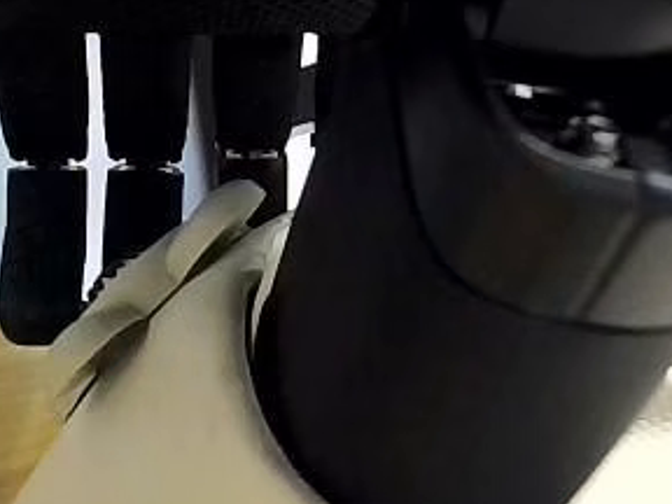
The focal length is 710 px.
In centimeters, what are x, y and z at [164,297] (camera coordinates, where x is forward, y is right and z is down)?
(11.3, -2.8, 0.7)

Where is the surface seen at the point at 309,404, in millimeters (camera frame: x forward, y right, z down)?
(82, -3, 17)

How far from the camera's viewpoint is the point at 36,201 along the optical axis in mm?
135

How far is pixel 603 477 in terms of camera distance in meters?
0.17

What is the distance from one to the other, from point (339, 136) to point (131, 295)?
6.1cm

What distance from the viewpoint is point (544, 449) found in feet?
0.25

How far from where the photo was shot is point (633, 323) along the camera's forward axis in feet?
0.22

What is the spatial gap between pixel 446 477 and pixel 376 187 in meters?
0.03

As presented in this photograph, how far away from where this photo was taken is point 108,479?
0.316 ft

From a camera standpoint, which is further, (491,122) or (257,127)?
(257,127)

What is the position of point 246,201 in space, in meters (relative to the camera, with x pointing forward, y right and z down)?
(0.124, -0.016, -0.009)

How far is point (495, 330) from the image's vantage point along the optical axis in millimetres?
67

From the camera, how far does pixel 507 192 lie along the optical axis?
58 millimetres

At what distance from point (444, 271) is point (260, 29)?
0.04m

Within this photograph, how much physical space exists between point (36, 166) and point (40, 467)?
5.9 centimetres

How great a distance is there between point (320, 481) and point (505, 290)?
0.04m

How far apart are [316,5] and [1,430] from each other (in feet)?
0.57

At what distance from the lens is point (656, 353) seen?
7.1 centimetres

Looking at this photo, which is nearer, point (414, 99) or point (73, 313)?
point (414, 99)

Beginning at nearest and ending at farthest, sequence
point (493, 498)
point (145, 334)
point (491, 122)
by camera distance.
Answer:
point (491, 122) < point (493, 498) < point (145, 334)

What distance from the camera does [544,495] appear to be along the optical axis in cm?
8.2

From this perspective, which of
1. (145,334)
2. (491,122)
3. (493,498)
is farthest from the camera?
(145,334)
